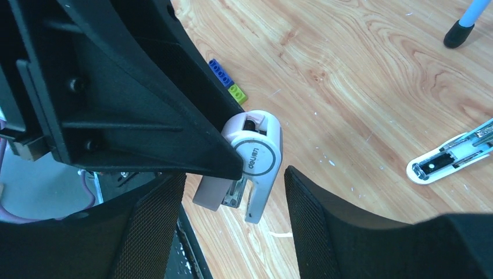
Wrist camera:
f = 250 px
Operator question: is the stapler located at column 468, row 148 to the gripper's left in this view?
Nope.
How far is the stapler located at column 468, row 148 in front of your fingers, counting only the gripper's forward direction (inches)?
2.5
